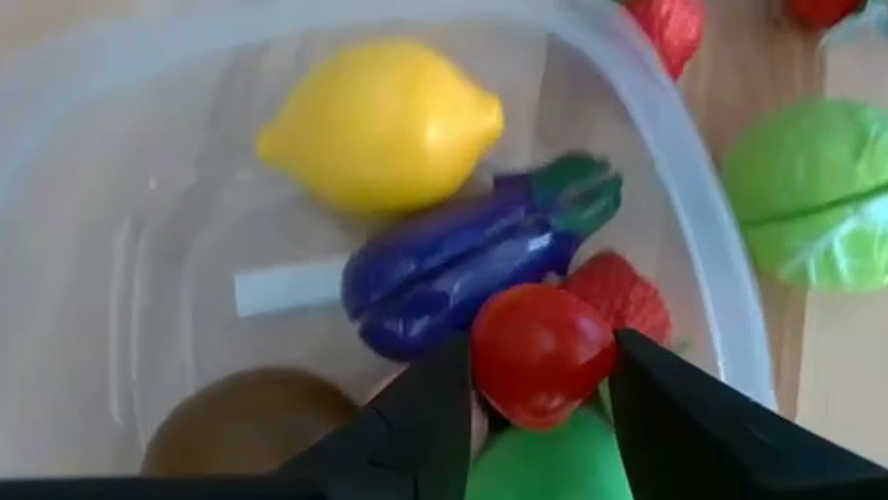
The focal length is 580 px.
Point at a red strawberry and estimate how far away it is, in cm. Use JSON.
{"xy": [624, 295], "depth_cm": 12.8}
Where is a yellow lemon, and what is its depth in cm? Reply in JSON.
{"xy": [378, 125], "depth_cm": 13.2}
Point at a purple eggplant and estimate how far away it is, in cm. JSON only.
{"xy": [466, 263], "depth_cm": 12.9}
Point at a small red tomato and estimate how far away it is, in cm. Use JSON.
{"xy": [536, 353], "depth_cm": 9.8}
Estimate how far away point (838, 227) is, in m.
0.13
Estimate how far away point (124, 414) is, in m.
0.15
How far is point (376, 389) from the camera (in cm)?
15.5
